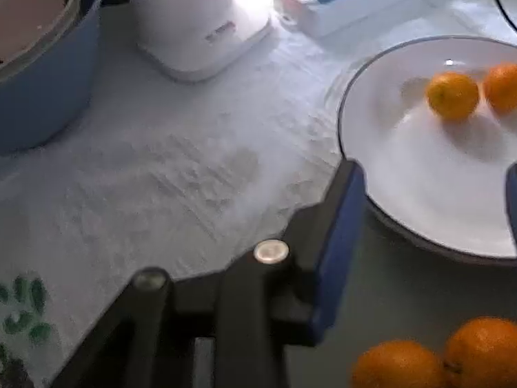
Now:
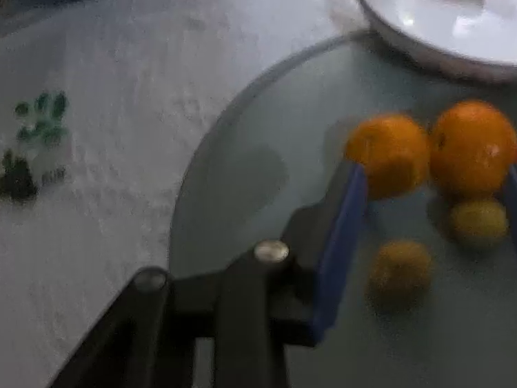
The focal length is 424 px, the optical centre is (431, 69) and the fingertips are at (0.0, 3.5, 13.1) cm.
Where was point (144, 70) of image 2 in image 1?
[117, 253]
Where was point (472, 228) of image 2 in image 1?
out of view
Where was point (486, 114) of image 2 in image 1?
[505, 340]
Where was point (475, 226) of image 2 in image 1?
out of view
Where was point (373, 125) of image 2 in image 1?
[380, 363]
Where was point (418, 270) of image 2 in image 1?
out of view
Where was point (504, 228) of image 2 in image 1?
out of view
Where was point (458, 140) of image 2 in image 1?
[475, 373]
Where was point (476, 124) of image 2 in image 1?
[495, 354]
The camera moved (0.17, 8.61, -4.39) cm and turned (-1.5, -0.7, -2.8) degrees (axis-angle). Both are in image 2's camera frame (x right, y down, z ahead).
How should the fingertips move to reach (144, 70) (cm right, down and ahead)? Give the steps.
In image 1: (117, 253)
Lens distortion: too large to triangulate
Depth ~ 21.4 cm
Right of the camera ~ -17.4 cm
Down from the camera ~ 0.1 cm
From the fingertips = (right, down, depth) - fingertips = (-17.4, 0.1, 21.4) - (0.0, 3.5, 13.1) = (-17.4, -3.4, 8.3) cm
Would the fingertips close on that exact spot? no
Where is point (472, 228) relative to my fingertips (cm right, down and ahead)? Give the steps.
In image 1: out of view, so can't triangulate
Depth ~ 17.0 cm
Right of the camera ~ 1.7 cm
Down from the camera ~ 6.7 cm
From the fingertips = (right, down, depth) - fingertips = (1.7, 6.7, 17.0) - (0.0, 3.5, 13.1) = (1.7, 3.2, 3.9) cm
Would the fingertips close on that exact spot? no
